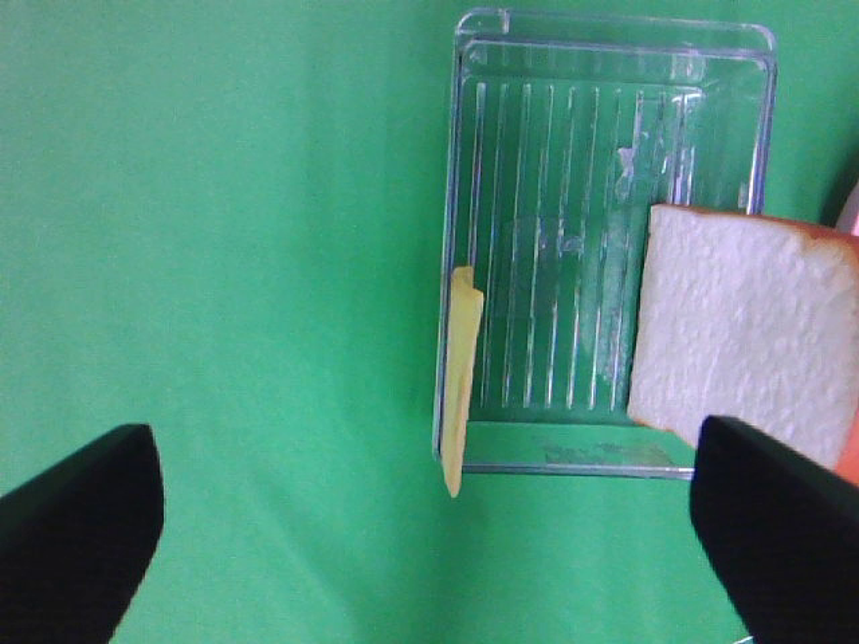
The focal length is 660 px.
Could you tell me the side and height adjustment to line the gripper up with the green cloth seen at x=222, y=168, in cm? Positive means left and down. [+9.4, -1.6]
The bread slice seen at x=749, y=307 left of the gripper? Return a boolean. False
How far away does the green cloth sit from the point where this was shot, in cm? 31.4
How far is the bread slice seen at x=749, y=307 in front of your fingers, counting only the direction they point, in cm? 13.1
